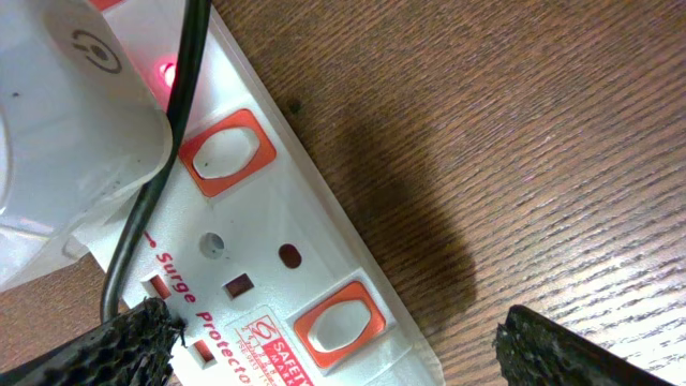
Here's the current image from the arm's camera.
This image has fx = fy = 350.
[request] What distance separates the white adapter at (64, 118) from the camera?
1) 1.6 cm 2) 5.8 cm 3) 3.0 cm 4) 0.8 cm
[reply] 2
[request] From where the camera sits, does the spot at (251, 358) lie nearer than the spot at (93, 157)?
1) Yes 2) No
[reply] 2
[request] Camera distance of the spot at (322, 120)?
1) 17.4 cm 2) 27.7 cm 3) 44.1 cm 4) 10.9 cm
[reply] 4
